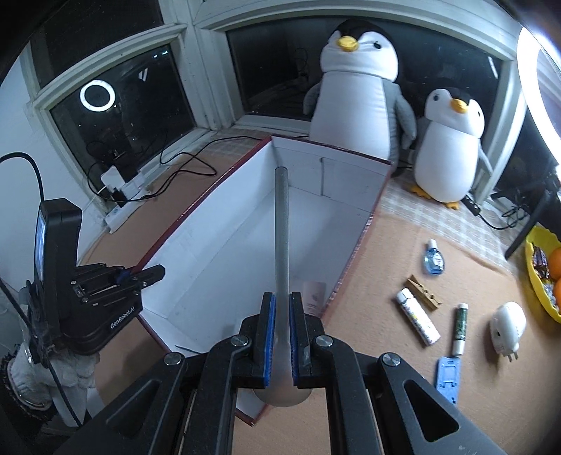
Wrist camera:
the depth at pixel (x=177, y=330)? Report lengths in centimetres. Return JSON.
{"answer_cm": 24.3}
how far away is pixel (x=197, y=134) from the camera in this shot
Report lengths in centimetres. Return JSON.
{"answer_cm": 56.2}
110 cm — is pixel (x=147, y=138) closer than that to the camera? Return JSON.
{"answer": true}
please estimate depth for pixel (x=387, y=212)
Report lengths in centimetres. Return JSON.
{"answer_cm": 32.5}
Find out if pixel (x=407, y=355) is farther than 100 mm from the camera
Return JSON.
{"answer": true}
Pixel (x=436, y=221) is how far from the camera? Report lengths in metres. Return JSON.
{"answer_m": 0.302}
